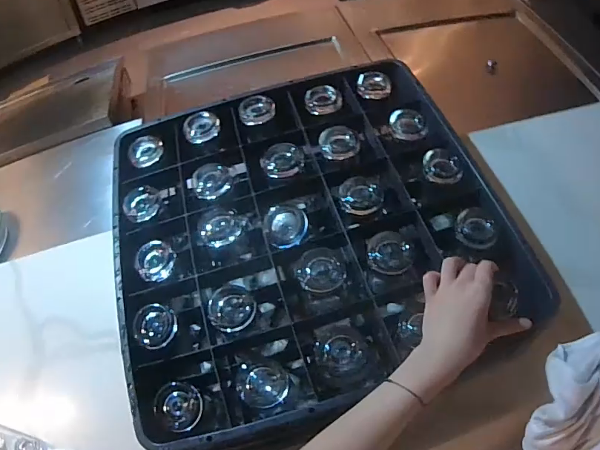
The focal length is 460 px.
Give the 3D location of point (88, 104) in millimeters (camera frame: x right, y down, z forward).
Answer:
(-610, -322, 1165)

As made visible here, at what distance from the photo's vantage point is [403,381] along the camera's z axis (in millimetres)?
384

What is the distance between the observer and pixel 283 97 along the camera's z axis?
2.300ft

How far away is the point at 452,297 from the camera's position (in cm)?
42.5

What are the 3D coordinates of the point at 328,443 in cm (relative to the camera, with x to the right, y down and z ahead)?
(1.8, 18.1, 34.8)

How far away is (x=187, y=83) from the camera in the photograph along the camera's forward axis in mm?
1207

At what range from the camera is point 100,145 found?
1.11 m

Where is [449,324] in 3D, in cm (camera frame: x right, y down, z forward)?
(13.7, 9.4, 40.3)

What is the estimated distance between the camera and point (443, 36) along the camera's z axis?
276.1cm

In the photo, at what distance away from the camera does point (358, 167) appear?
646 millimetres

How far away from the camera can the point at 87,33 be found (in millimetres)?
3073

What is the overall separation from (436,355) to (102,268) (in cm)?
56.8

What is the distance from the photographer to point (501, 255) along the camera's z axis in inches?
20.85
